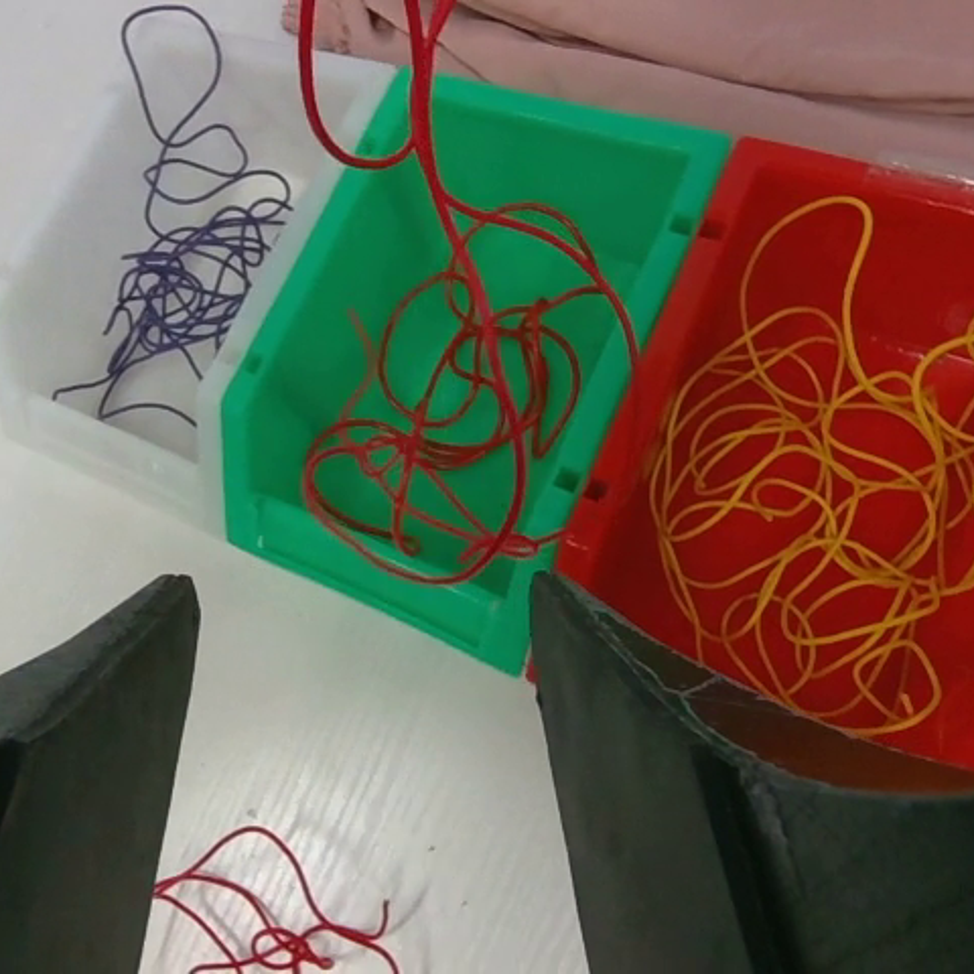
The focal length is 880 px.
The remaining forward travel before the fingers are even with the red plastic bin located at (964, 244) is 5.3 in.
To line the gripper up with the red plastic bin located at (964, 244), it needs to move 6.9 in right.
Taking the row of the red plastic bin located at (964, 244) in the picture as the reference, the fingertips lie below it.
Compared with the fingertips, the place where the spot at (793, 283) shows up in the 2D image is higher.
